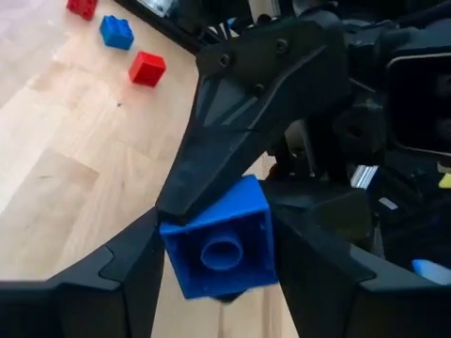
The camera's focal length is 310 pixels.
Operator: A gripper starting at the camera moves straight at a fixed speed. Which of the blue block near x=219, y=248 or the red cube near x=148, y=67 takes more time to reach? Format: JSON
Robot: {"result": "the red cube"}
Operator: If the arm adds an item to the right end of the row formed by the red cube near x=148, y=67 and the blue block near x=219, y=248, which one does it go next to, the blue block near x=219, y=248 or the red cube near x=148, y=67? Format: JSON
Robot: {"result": "the blue block"}
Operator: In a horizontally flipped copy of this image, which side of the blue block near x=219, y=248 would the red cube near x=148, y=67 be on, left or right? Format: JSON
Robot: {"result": "right"}
